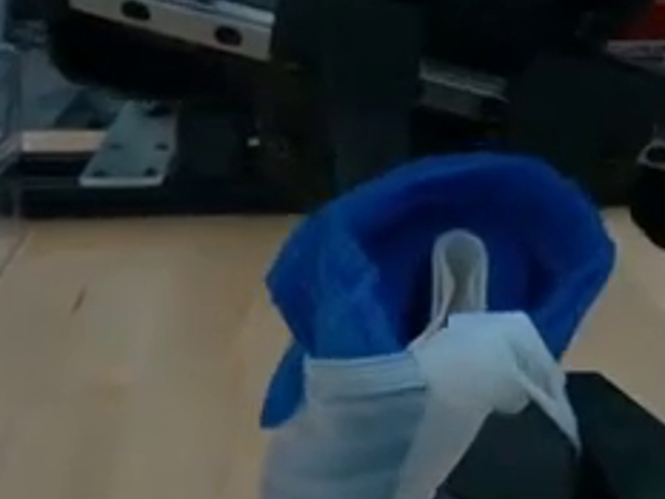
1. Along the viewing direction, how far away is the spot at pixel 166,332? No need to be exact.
~47 centimeters
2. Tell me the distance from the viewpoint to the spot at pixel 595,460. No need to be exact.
~8 centimeters
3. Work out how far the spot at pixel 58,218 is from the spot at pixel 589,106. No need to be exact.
~46 centimeters
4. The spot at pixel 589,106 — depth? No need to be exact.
~19 centimeters
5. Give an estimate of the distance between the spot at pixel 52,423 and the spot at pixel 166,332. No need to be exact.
~8 centimeters
